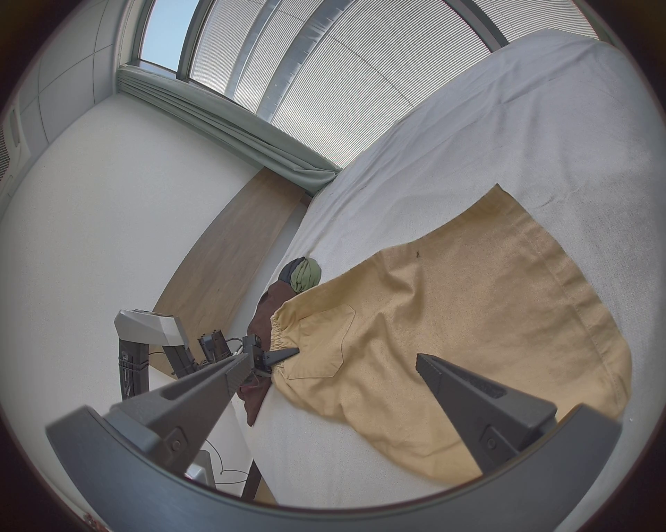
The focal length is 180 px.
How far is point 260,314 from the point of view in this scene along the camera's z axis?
1.800 feet

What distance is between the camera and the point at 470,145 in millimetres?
242

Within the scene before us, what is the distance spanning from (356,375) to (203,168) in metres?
1.509

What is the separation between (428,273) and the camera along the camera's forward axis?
0.695 ft

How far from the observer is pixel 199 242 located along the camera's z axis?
0.874m

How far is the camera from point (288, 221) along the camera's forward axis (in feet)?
4.067

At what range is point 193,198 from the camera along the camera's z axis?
0.931 m

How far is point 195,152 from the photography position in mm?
1006

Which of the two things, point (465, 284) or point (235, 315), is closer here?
point (465, 284)

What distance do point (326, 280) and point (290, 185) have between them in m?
1.171

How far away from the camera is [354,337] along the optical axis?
0.223 meters

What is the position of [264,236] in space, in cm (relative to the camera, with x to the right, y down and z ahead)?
(-43.4, -19.7, 110.3)

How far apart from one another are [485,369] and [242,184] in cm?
147.3

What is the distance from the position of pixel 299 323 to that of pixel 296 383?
0.128 metres

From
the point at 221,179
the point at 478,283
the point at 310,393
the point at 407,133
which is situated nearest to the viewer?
the point at 478,283

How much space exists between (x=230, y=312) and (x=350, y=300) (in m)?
0.824

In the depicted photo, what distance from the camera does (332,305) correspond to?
0.313 m

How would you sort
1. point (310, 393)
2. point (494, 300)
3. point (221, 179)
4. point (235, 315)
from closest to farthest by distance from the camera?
point (494, 300) → point (310, 393) → point (235, 315) → point (221, 179)

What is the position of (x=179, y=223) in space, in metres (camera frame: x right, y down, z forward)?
(-0.902, -0.255, 0.849)

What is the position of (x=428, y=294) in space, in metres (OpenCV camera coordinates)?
(0.115, 0.033, 0.199)

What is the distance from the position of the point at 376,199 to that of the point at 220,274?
880 mm

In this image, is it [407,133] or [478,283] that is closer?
[478,283]

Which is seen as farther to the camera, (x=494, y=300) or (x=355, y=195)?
(x=355, y=195)
